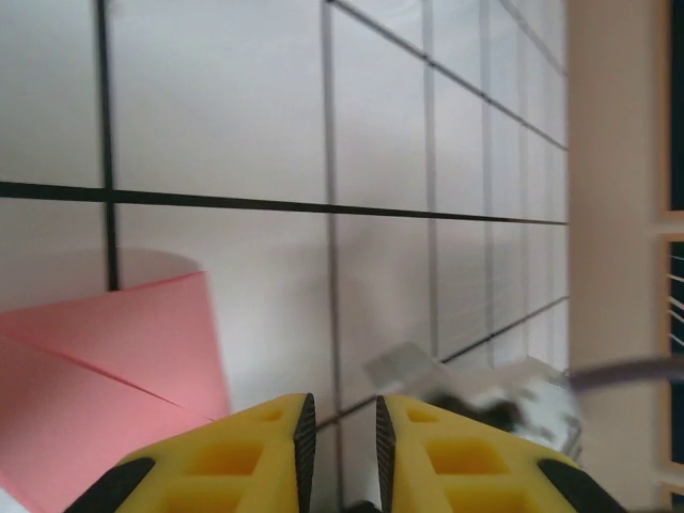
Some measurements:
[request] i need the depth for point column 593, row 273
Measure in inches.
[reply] 24.3 in from the camera.
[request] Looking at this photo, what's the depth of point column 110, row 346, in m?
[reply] I'd estimate 0.124 m.
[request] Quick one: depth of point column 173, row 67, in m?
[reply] Roughly 0.139 m from the viewpoint.
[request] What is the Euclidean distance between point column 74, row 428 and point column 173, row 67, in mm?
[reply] They're about 114 mm apart.
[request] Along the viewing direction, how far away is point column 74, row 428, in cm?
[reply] 11.6 cm, roughly.
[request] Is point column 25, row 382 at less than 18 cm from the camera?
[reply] Yes
